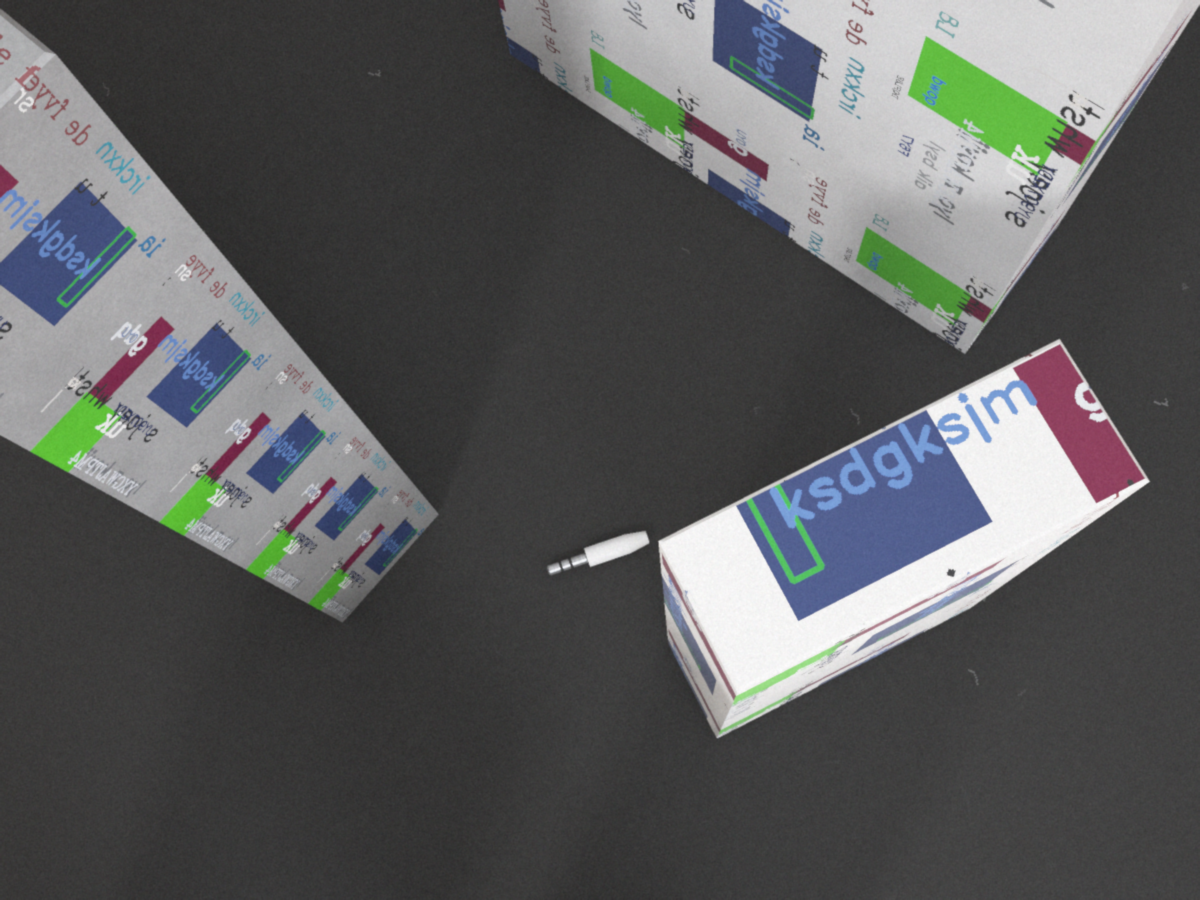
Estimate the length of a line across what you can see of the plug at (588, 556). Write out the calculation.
Real size ≈ 3.5 cm
Endpoints: (548, 570), (647, 537)
Size in pixels = √((647 − 548)² + (570 − 537)²) = 104 px
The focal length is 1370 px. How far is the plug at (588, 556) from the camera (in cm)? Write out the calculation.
Depth = focal length × real size ÷ size in pixels = 1370 × 3.5 ÷ 104 = 46.1 cm
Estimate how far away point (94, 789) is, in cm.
45.5
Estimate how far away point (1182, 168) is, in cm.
48.8
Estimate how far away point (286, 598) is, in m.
0.47
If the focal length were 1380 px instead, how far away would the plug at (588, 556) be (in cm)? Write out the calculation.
Depth = focal length × real size ÷ size in pixels = 1380 × 3.5 ÷ 104 = 46.4 cm
